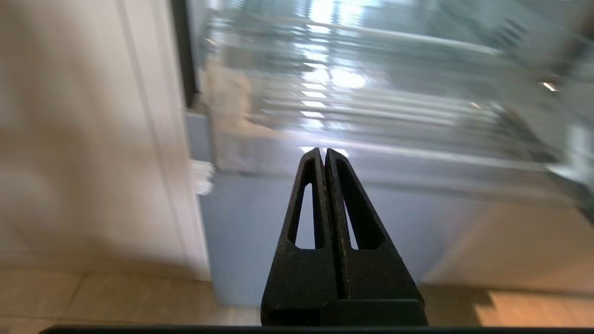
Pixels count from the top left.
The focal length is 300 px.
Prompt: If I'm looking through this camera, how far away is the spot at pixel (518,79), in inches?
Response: approximately 18.8 in

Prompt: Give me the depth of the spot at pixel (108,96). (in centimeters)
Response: approximately 52.6 cm

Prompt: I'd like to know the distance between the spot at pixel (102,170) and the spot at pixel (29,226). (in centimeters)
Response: approximately 39.2 cm

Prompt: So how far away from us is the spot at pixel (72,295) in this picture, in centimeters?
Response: approximately 96.9 cm

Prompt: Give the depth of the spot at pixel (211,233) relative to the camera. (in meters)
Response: approximately 0.675 m

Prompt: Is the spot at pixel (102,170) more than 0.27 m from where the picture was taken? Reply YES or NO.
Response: YES

